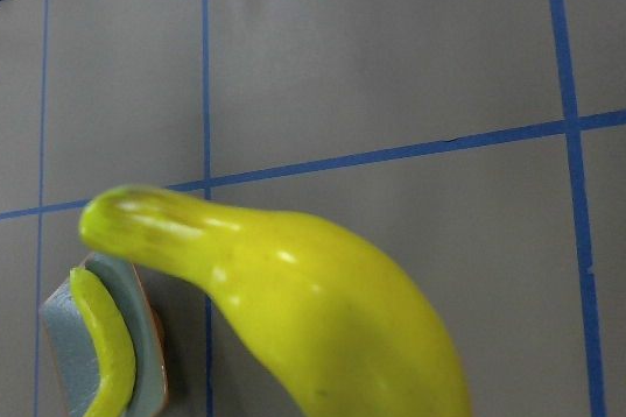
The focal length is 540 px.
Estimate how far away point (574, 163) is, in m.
0.38
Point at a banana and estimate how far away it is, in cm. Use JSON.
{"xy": [321, 305], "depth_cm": 11.9}
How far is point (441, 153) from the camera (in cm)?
44.5
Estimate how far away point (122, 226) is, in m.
0.15
